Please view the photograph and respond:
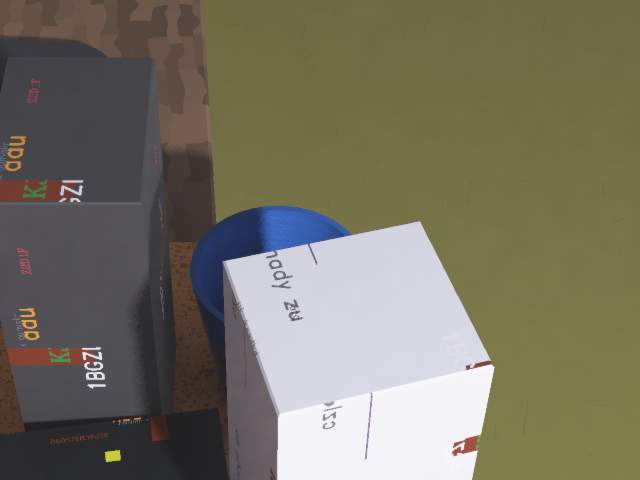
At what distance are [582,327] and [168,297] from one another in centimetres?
108.1

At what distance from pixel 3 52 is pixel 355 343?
45.5 cm

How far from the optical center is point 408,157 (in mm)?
1807

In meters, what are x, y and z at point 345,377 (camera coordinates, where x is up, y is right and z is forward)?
(-0.042, 0.008, 0.401)

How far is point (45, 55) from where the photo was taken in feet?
2.60

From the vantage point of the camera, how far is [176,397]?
0.63 m

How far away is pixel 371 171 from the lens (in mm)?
1785

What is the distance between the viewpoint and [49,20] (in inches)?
32.80

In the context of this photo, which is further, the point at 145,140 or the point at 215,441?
the point at 215,441

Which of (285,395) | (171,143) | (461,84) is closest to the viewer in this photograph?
(285,395)

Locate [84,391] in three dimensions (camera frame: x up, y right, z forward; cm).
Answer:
(-6.2, -9.7, 54.0)

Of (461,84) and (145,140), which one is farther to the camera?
(461,84)

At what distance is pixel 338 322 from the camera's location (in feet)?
1.37

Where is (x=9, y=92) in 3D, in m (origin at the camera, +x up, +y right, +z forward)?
(0.057, -0.119, 0.504)

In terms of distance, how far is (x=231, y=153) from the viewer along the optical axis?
5.911ft

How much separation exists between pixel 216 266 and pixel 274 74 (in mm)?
1343

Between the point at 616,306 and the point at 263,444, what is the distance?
1.26 meters

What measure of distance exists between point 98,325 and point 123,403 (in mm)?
50

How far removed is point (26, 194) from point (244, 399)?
0.350ft

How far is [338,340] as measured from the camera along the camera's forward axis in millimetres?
412

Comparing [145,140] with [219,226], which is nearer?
[145,140]

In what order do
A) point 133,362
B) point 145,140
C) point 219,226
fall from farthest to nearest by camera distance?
point 219,226, point 133,362, point 145,140

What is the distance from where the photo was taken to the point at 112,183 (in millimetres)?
470
